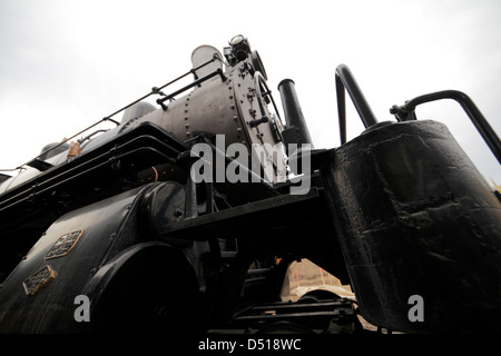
Say the depth of the metal nameplate at (64,245). Measure in centimeters. -> 141 centimeters.
